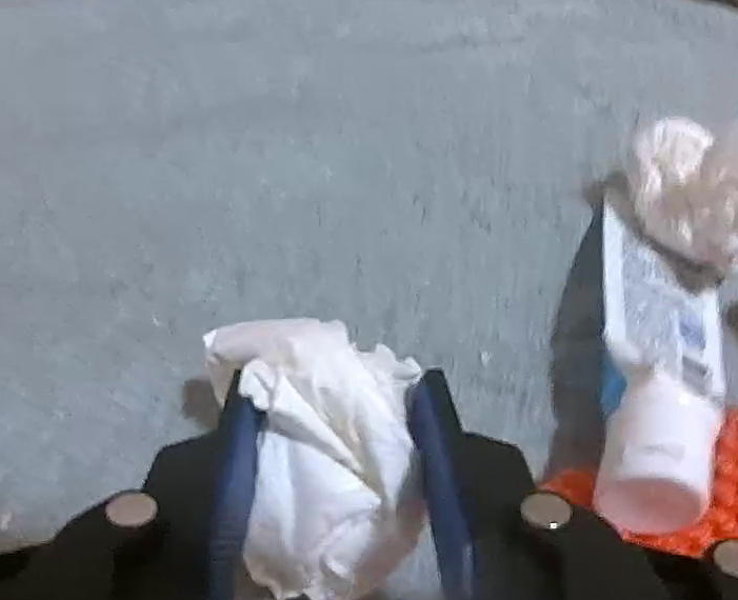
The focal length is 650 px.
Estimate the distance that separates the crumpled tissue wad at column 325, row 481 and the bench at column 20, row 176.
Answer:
17.8 centimetres
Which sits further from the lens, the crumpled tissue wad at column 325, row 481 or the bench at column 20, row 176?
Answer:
the bench
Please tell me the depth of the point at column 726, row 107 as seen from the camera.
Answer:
29.0 centimetres
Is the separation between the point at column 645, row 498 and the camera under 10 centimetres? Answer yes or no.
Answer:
no
